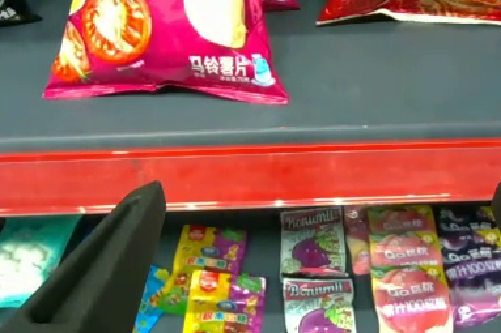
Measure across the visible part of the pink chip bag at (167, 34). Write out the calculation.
True size ≈ 14.4 cm
Edge pixels: (63, 32), (268, 37)
Size in the image = √((268 - 63)² + (37 - 32)²) = 205 px
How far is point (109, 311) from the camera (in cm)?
8.7
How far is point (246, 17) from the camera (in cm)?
27.6
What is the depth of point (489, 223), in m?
0.71
